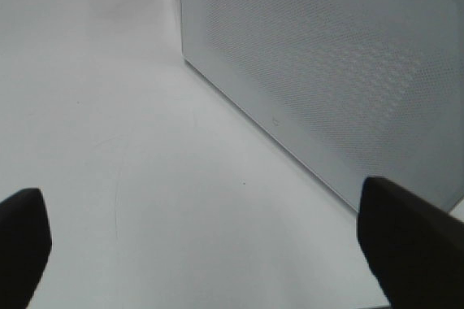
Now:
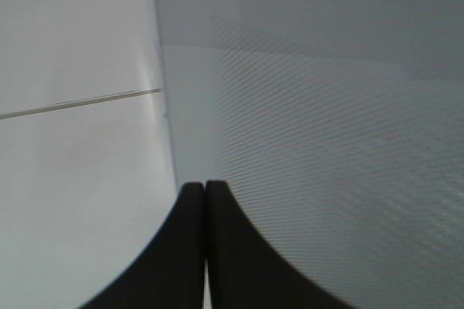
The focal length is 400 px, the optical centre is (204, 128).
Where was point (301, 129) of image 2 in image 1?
out of view
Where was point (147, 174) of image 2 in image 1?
[163, 29]
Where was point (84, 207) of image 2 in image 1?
[122, 43]
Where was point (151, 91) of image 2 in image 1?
out of view
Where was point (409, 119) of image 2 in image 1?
out of view
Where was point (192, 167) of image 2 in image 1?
[192, 13]
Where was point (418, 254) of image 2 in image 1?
[281, 41]
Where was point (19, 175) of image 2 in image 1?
[78, 20]
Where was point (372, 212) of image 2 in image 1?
[267, 23]
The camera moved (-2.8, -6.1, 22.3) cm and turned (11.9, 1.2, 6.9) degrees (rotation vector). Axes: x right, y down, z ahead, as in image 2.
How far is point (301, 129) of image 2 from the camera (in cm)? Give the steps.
Same point in image 1: out of view, so can't triangulate
Estimated depth ≈ 18.2 cm
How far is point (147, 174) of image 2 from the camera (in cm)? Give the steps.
Same point in image 1: (163, 29)
Lens distortion: small
Corrected for the turn = (163, 29) rotated by (-11.9, -1.2, -6.9) degrees = (149, 120)
Disparity in y = 120 − 174 = -54 px
Pixels from centre = 120 − 128 = -8 px
Depth = (focal length × move down − pixels from centre × move ahead) / disparity = (400 × (-6.1) − (-8) × 22.3) / (-54) = (-2440 − (-178.4)) / (-54) = -2261.6 / (-54) = 41.9 cm
